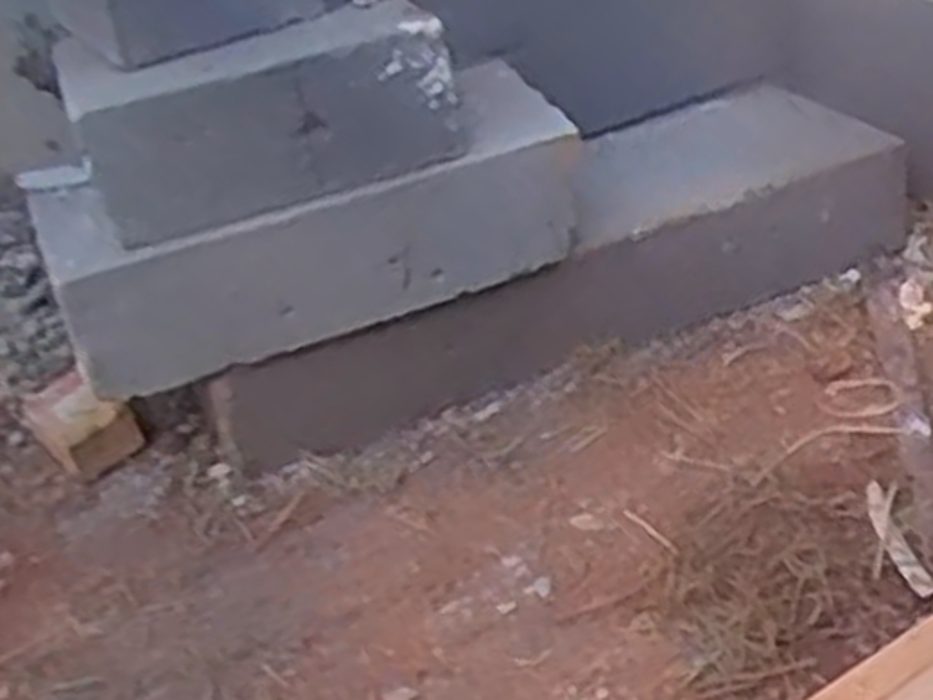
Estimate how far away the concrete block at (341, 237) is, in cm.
96.6
